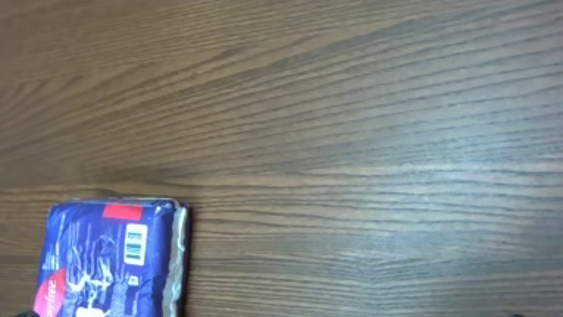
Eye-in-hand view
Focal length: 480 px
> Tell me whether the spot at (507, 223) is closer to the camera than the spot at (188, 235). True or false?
true
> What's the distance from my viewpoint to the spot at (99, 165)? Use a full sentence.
Looking through the camera, the spot at (99, 165) is about 483 millimeters away.
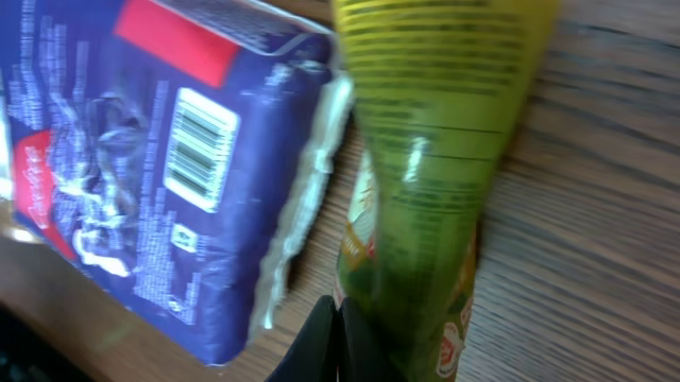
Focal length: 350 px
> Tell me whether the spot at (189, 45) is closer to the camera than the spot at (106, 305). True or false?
true
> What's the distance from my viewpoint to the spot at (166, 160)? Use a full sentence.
Looking through the camera, the spot at (166, 160) is about 104 millimeters away.
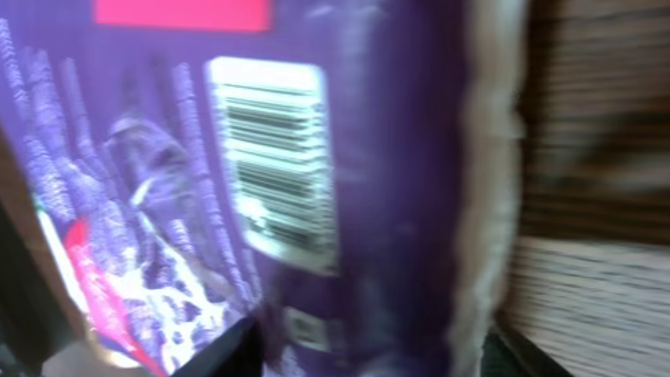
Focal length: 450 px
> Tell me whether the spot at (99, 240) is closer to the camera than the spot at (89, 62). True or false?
false
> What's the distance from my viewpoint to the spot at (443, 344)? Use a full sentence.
Looking through the camera, the spot at (443, 344) is about 77 millimeters away.
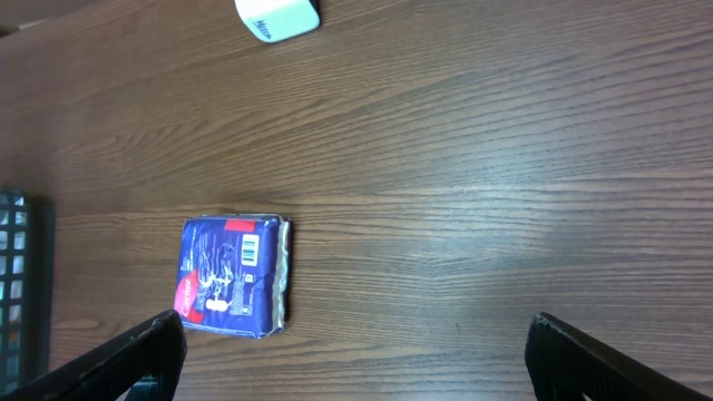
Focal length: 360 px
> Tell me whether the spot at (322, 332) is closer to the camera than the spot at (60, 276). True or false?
true
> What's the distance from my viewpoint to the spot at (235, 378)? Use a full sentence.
Looking through the camera, the spot at (235, 378) is about 445 millimeters away.
